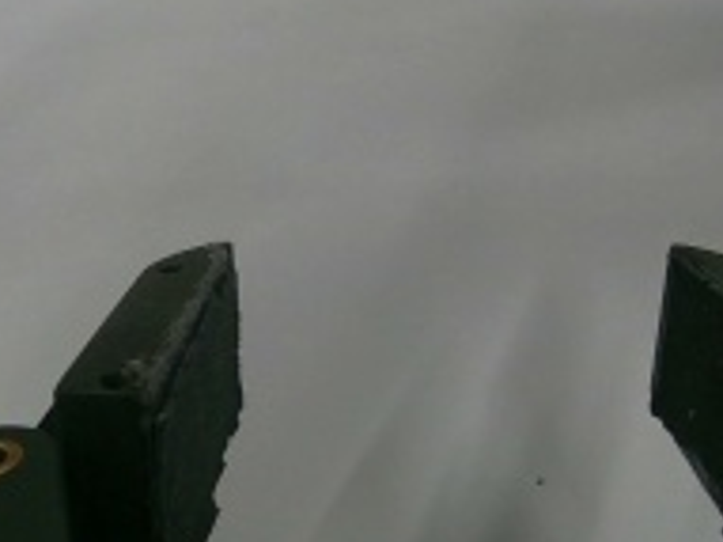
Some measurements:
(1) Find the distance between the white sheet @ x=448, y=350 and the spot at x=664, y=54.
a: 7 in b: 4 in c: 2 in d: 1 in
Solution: b
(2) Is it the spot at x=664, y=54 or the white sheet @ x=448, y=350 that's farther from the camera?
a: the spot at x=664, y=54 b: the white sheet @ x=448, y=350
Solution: a
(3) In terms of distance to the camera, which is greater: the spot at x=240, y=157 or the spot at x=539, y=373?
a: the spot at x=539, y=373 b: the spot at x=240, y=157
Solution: b
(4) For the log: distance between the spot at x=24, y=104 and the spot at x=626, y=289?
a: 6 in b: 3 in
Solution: a
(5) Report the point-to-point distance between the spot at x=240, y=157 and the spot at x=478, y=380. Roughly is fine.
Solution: 3 in.
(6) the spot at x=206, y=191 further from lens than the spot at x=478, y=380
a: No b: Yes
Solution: b
